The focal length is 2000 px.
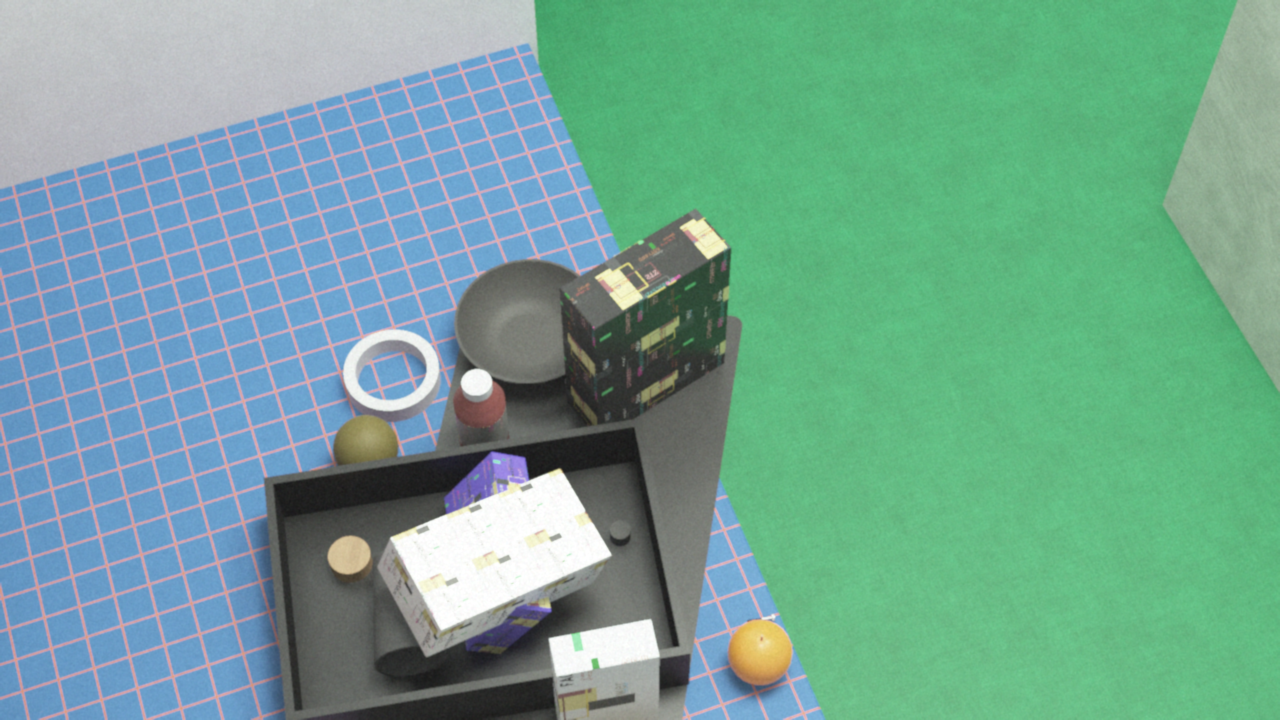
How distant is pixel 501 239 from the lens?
7.304ft

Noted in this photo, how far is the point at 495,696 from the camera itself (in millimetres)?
1883

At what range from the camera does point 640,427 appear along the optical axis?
2.010 m

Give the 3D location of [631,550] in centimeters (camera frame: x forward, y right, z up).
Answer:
(201.7, -0.9, -19.2)

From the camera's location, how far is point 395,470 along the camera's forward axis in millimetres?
1998

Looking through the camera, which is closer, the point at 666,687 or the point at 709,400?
the point at 666,687

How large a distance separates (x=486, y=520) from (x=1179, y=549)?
4.941 feet

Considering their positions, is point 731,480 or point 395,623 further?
point 731,480

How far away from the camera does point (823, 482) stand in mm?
3091

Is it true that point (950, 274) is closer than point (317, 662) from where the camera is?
No

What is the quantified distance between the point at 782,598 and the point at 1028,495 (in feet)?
1.385

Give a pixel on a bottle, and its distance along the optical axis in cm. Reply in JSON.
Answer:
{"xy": [480, 410], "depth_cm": 200.3}

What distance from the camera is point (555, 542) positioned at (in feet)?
6.188

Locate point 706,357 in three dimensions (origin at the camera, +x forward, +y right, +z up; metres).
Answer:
(2.100, 0.070, 0.003)

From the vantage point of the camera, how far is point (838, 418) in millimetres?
3151

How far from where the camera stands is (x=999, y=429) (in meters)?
3.140

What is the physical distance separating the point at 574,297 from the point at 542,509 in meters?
0.206

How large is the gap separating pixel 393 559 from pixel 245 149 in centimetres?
65.5

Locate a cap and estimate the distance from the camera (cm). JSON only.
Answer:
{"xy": [620, 533], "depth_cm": 200.9}
